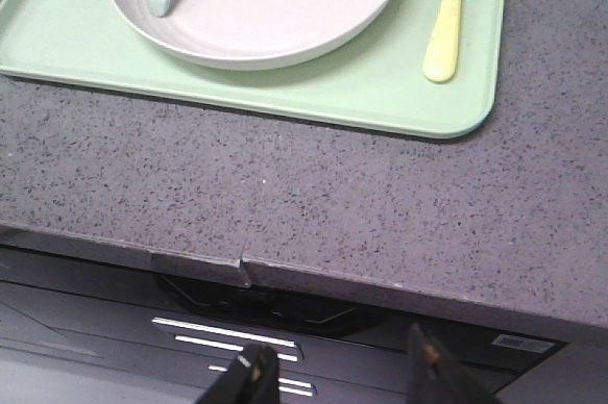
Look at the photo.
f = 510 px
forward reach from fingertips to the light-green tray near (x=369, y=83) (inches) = 11.2
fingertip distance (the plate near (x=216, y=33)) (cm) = 34.1
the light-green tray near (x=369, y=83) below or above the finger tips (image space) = above
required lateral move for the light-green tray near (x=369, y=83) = right
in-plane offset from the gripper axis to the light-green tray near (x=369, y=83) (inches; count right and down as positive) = 0.9, -1.8
